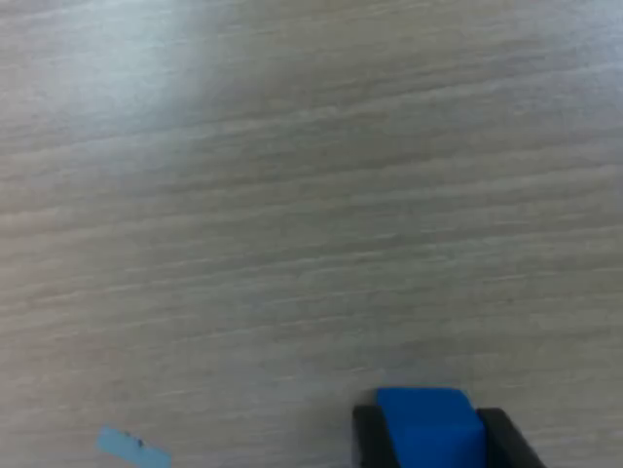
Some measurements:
> Give me the range from the camera to the spot at (135, 108). (Unit: cm) Round it. Tell me briefly.
Maybe 17 cm.
> Quick one: depth of the spot at (252, 377), in cm? Round it. Tell me briefly.
Approximately 18 cm.
> I'd like to know the distance between the spot at (252, 377) and the spot at (523, 348). (Unit: cm) Round it. Tell me briefly.
About 8 cm.
> Give me the depth of the spot at (370, 377). (Unit: cm) Round it. Tell me briefly.
It's roughly 18 cm from the lens.
> Please tell me the depth of the spot at (523, 348) as seen from the camera. (Unit: cm) Round it. Tell me briefly.
Somewhere near 17 cm.
> Distance of the spot at (81, 29) from the lens, in cm? Round it. Tell me briefly.
Close to 17 cm.
